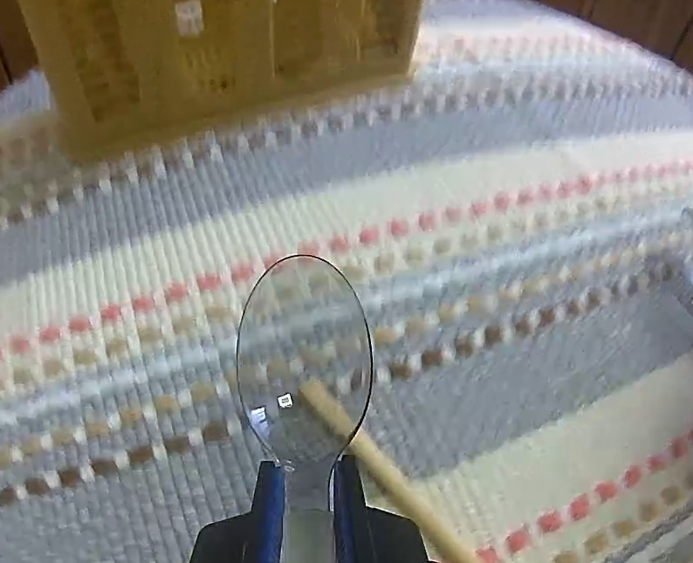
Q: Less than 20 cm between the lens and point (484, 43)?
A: nope
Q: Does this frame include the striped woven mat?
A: yep
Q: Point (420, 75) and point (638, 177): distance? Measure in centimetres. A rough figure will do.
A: approx. 13 cm
